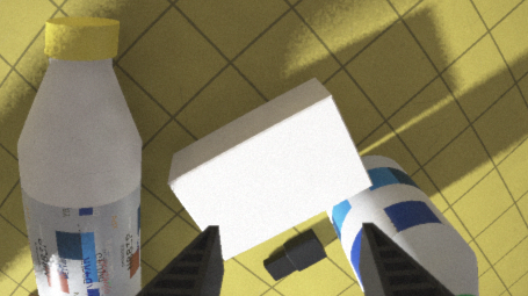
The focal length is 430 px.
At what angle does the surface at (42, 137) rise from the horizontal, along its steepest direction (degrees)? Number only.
33
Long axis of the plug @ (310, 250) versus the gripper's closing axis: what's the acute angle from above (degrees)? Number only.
28
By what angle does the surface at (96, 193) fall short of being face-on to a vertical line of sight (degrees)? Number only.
30
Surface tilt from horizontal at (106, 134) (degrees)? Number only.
49
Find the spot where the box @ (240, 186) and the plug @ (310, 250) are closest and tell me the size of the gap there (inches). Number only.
1.1
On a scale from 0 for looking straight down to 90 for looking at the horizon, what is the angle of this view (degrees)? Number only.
24
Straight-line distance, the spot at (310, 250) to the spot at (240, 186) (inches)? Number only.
2.7
